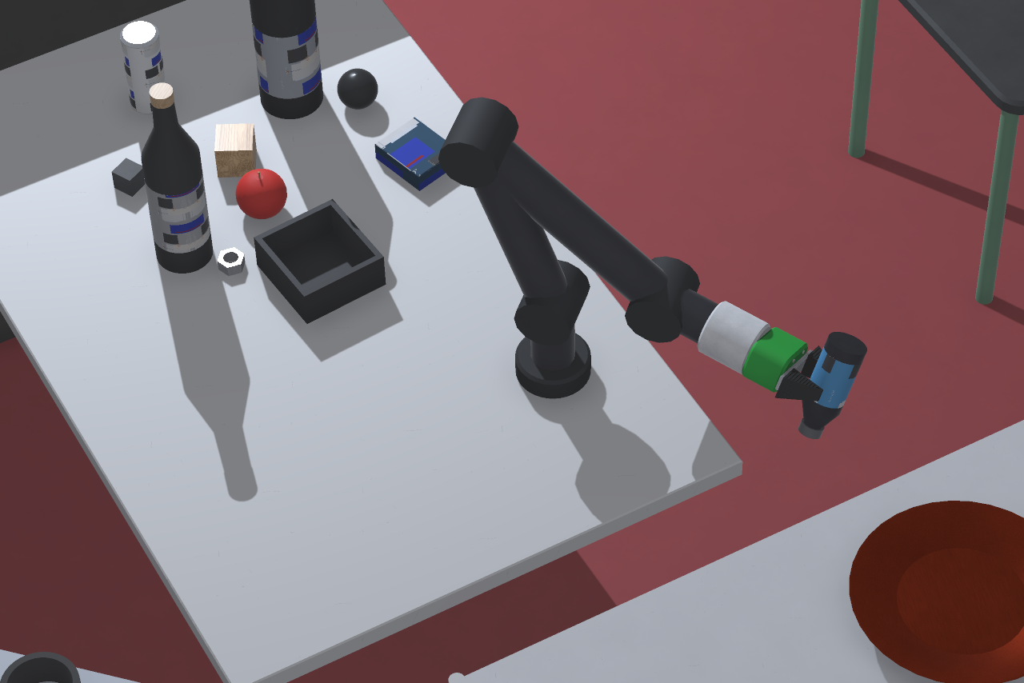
In the actual world, the cube seen at (128, 177) is how far from the surface at (579, 306)? (Unit: feet)
2.3 feet

Please compare the surface at (662, 353) and the cube seen at (128, 177) and say which is nearer to the camera.
the cube seen at (128, 177)

Is the gap between the camera and the bottle seen at (832, 381) smaller than 20 feet?
yes

